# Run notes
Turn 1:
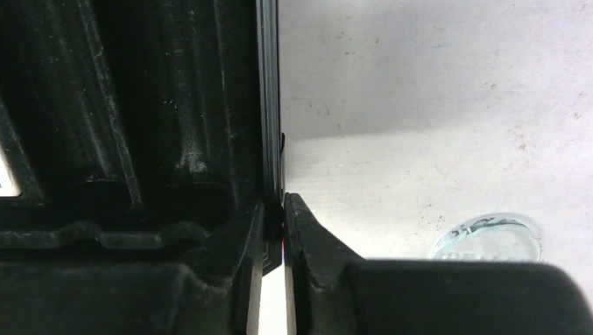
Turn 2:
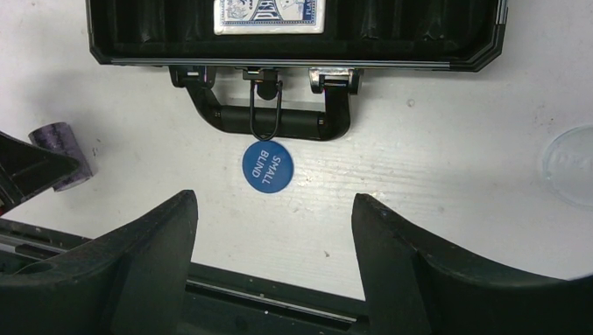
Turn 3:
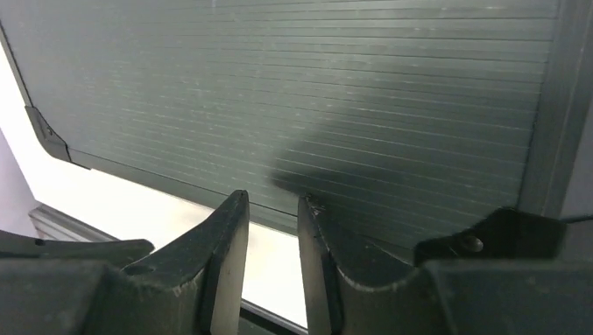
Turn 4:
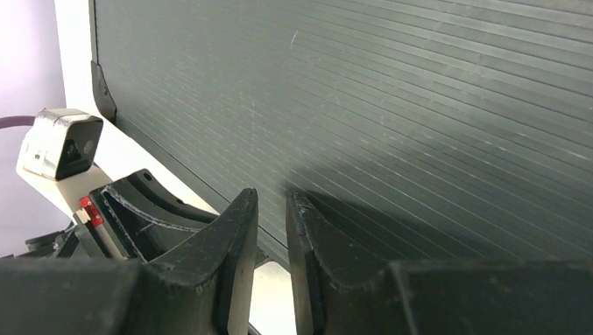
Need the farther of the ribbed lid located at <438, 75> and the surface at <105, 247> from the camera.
The surface at <105, 247> lies farther out.
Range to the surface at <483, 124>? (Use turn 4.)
Somewhere near 9.8 centimetres.
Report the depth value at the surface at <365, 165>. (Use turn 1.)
Estimated at 18.6 centimetres.
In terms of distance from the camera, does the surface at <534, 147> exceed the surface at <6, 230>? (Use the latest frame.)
no
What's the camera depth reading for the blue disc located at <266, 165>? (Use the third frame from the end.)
Maybe 34.2 centimetres.
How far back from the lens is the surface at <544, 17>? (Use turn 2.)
Somewhere near 25.2 centimetres.
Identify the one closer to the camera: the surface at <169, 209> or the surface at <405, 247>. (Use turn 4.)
The surface at <405, 247>, by the look of it.
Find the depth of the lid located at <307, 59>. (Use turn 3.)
Estimated at 12.6 centimetres.
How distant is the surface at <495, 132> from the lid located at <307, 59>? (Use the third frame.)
Roughly 6.1 centimetres in a straight line.
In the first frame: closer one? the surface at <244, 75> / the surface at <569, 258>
I'd say the surface at <244, 75>.
